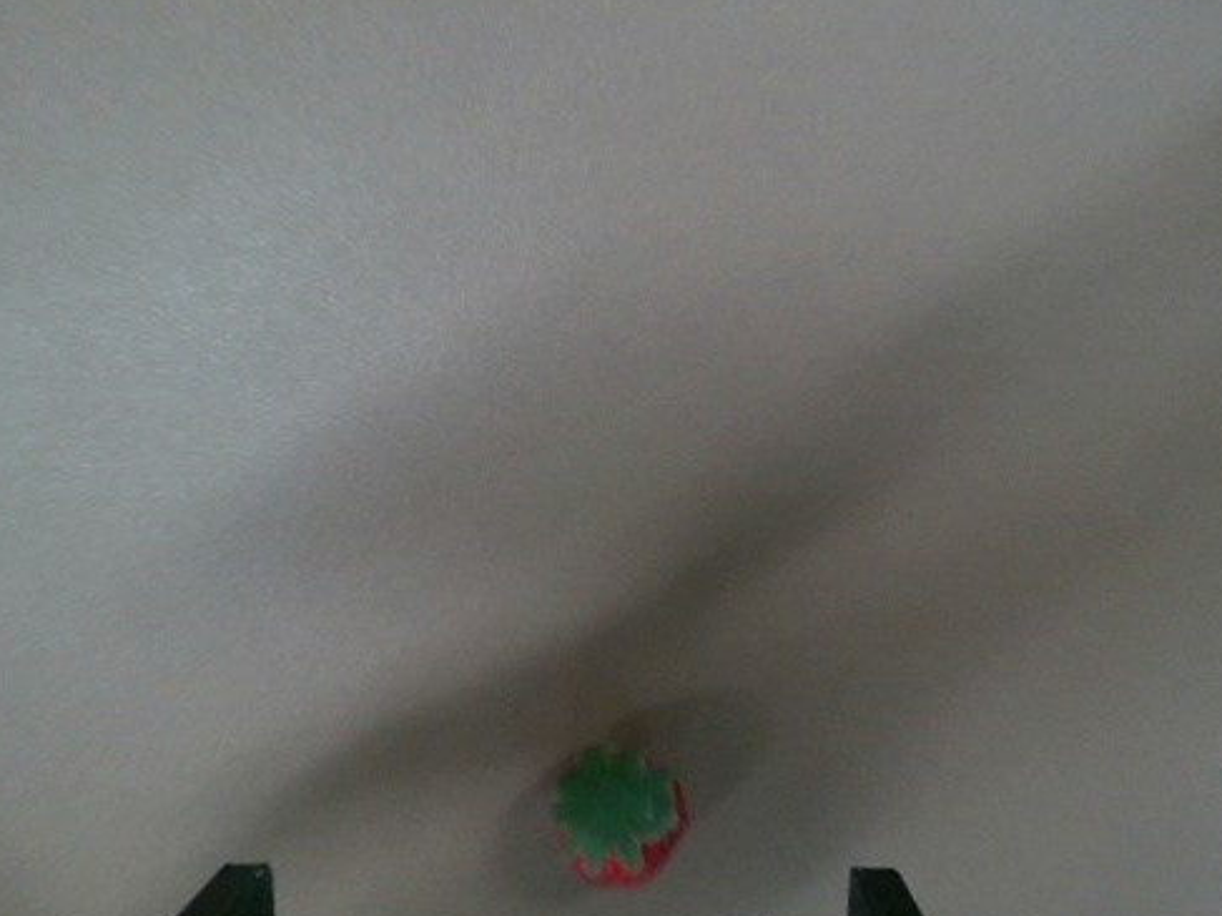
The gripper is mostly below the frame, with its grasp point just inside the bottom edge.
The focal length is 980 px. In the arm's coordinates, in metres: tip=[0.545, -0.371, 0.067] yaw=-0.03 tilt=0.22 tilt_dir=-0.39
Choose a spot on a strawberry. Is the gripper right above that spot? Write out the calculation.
Strawberry: pixel (621, 804)
Where the gripper would land: (521, 733)
Offset right in the image: about 0.019 m
Offset up in the image: about -0.010 m
Image right, in the arm's axes = (cos(yaw), sin(yaw)) = (cos(-0.03), sin(-0.03)) = (1.000, -0.030)
Image up, in the arm's axes = (-sin(yaw), cos(yaw)) = (0.030, 1.000)
Move = offset right * image right + offset up * image up = 0.019 * (1.000, -0.030) + (-0.010) * (0.030, 1.000) = (0.019, -0.011) m
Goal = tip + move = (0.545, -0.371) + (0.019, -0.011) = (0.564, -0.382) m
Distance to move = sqrt(0.019^2 + (-0.011)^2) = 0.022 m
Lined up (within 0.02 m)? 0.022 >= 0.02, so no
